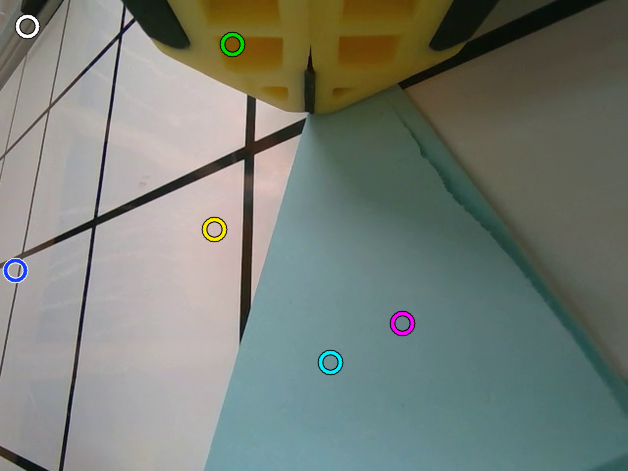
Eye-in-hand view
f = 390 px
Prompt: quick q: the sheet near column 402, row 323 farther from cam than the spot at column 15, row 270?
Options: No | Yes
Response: No

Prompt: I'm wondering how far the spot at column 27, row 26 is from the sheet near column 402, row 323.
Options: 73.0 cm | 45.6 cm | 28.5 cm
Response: 45.6 cm

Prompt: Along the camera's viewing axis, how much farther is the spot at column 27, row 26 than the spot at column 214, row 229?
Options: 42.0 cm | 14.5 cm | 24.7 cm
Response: 24.7 cm

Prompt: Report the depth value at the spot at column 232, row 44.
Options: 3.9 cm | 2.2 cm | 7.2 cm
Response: 7.2 cm

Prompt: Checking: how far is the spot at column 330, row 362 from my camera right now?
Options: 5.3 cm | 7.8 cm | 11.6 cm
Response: 7.8 cm

